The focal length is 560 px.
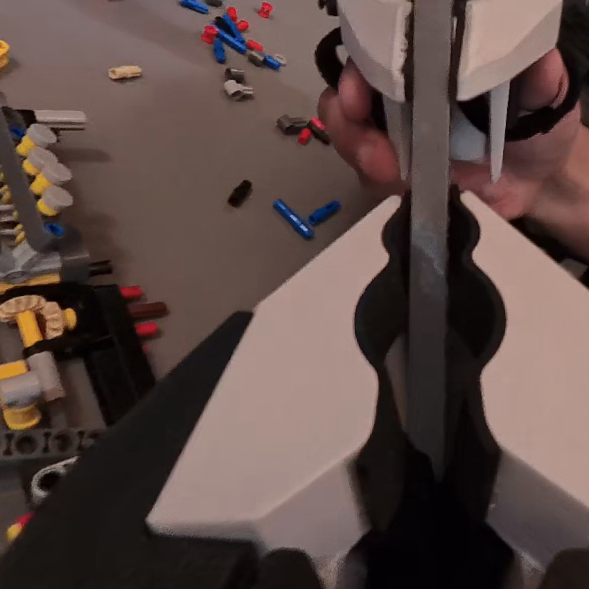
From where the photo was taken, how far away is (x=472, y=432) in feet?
0.241

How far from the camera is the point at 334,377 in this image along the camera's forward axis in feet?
0.279

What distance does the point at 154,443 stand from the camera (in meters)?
0.082

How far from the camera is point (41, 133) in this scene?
0.661 feet

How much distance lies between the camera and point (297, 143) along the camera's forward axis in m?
0.323

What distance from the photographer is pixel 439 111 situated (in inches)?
4.46

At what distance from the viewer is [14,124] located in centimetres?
21.1

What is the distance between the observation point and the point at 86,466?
80 mm
